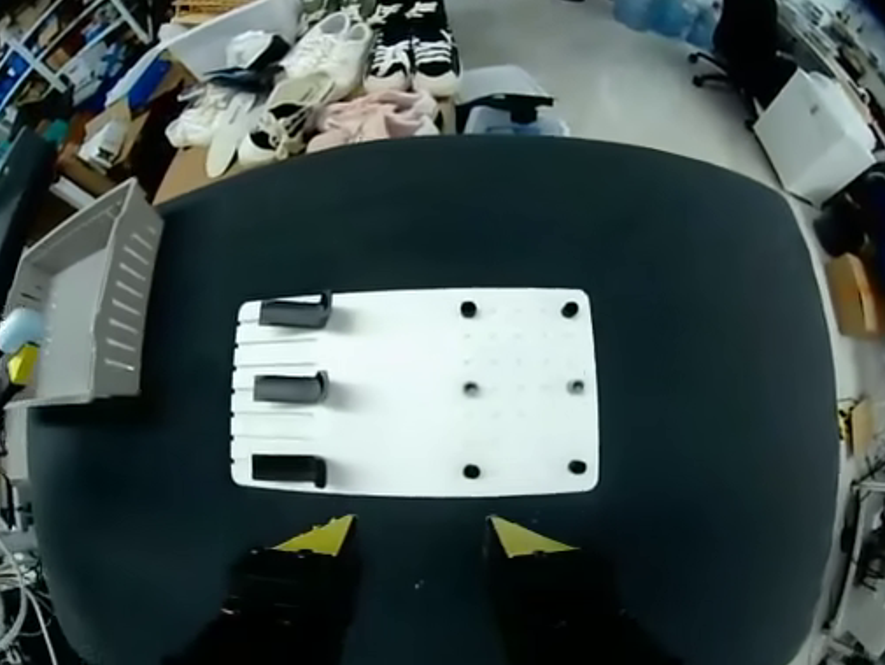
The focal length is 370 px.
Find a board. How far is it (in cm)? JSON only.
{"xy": [451, 390], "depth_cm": 27.4}
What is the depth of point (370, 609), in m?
0.27
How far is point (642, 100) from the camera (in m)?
1.15
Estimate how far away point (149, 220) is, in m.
0.31
